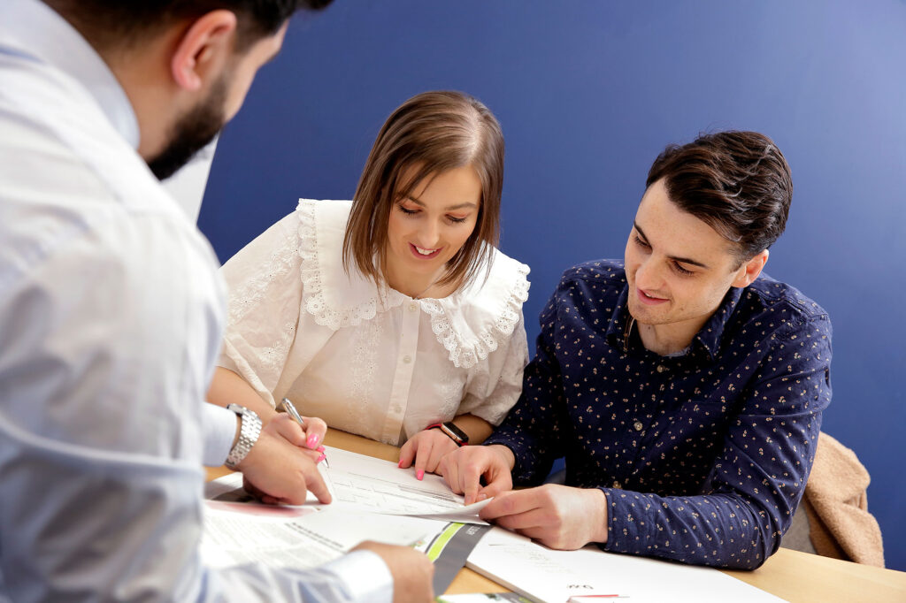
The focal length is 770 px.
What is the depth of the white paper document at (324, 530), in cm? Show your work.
Edges: (203, 527), (431, 541)
Physical span ≈ 27.4 cm
Apparent span = √((431 - 203)² + (541 - 527)²) = 228 px
Depth = focal length × physical span / apparent span = 770 × 27.4 / 228 = 92.5 cm
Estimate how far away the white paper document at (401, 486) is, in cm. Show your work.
Edges: (319, 464), (486, 504)
Physical span ≈ 27.5 cm
Apparent span = √((486 - 319)² + (504 - 464)²) = 172 px
Depth = focal length × physical span / apparent span = 770 × 27.5 / 172 = 123.1 cm
